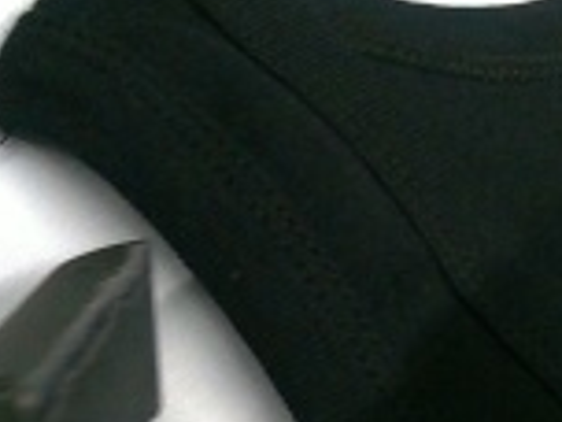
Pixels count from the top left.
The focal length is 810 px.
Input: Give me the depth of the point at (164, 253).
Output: Approx. 11.6 cm
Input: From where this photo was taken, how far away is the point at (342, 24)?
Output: Approx. 13.7 cm
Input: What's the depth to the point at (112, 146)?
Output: Approx. 11.8 cm
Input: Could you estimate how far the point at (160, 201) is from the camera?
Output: Approx. 11.5 cm
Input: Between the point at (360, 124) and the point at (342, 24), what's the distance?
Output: Approx. 2.0 cm
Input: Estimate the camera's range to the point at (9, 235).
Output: Approx. 11.3 cm
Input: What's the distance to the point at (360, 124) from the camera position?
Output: Approx. 12.8 cm
